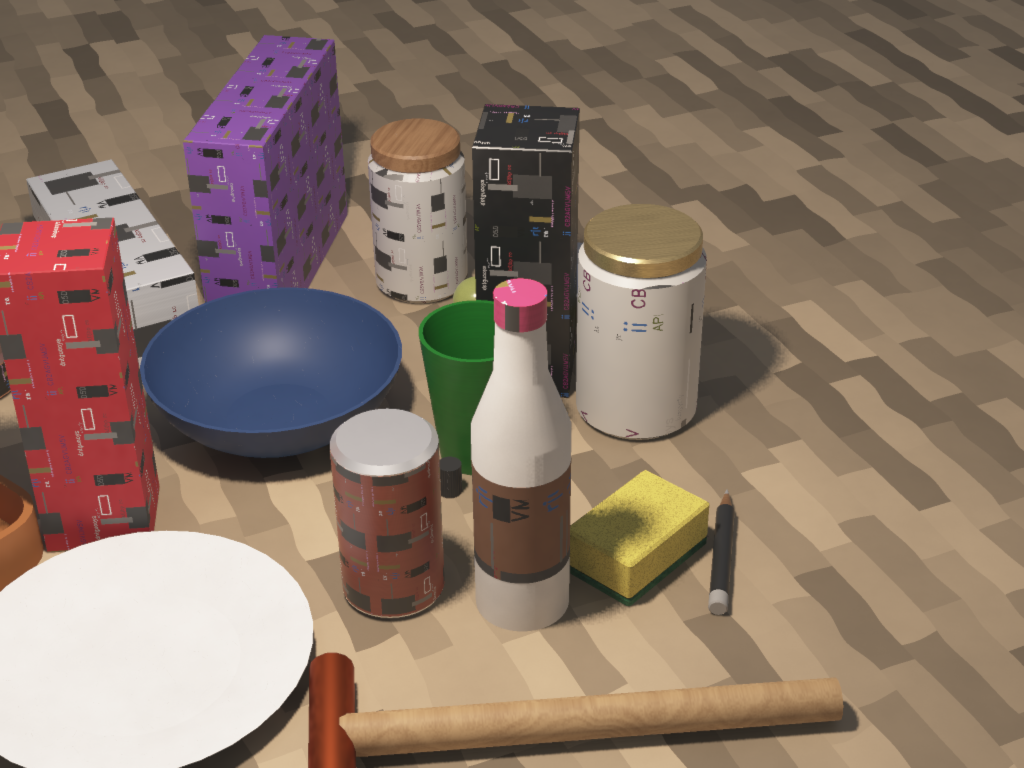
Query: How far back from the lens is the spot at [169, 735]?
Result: 93.9 cm
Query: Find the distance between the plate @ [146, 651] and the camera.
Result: 100.1 cm
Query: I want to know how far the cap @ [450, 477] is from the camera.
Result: 111.7 cm
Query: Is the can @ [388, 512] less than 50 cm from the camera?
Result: no
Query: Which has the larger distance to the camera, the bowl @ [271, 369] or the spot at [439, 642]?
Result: the bowl @ [271, 369]
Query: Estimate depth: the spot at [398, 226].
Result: 129.3 cm
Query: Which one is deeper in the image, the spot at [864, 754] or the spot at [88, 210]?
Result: the spot at [88, 210]
